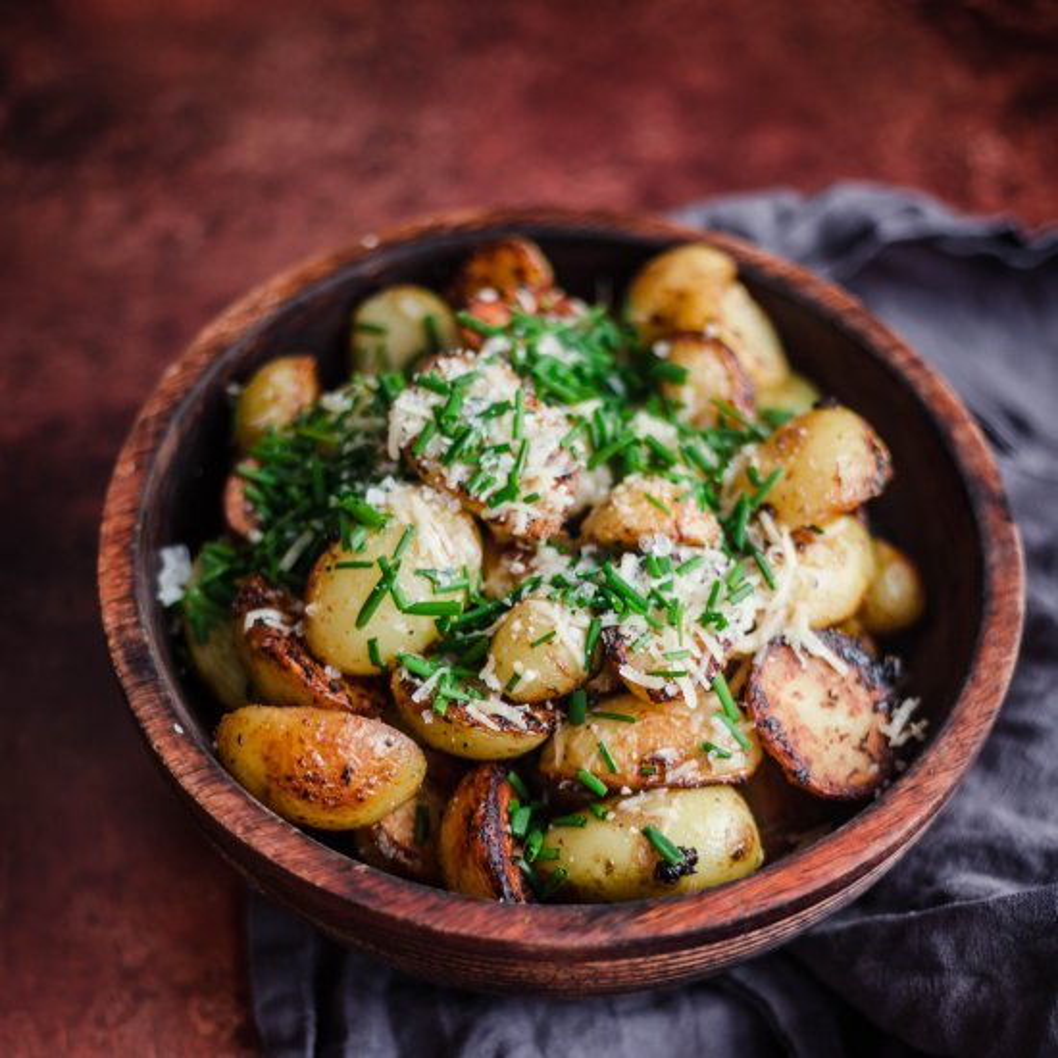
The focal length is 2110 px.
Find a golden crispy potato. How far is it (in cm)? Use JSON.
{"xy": [641, 862], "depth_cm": 48.7}
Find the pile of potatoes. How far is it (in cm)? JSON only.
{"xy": [654, 741], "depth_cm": 49.0}
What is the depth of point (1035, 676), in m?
0.601
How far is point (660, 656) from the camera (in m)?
0.483
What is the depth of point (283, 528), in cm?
52.9
